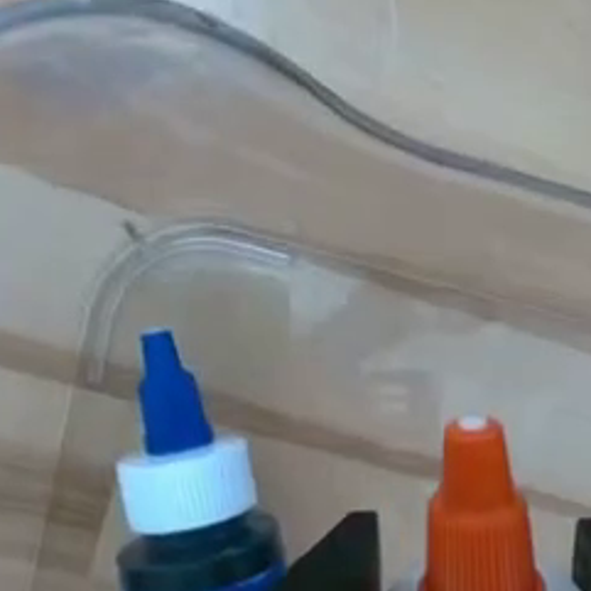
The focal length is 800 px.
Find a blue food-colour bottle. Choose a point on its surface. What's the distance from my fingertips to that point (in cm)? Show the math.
Where the fingertips would meet: pixel (484, 550), depth ≈ 10.9 cm
Blue food-colour bottle: pixel (199, 565), depth ≈ 15.5 cm
Ahead = object depth − fingertip depth = 15.5 − 10.9 = 4.6 cm
Right of the fingertips ≈ -5.1 cm
Down from the fingertips ≈ 1.1 cm
Distance = √(ahead² + right² + down²) = √(4.6² + (-5.1)² + 1.1²) = 7.0 cm
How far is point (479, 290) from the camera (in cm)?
20.7
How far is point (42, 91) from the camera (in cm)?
17.8
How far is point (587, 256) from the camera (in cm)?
21.3
